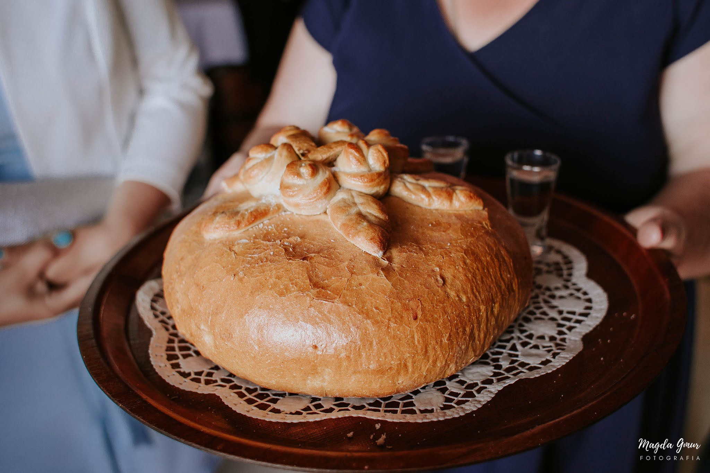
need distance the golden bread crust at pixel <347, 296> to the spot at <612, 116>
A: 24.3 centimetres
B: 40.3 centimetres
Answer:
B
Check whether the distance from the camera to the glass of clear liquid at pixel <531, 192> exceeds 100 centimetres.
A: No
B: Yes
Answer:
A
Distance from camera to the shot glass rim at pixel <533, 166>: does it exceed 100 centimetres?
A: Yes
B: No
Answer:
B
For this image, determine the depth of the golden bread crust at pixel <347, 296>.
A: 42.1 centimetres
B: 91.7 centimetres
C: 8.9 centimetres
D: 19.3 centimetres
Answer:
A
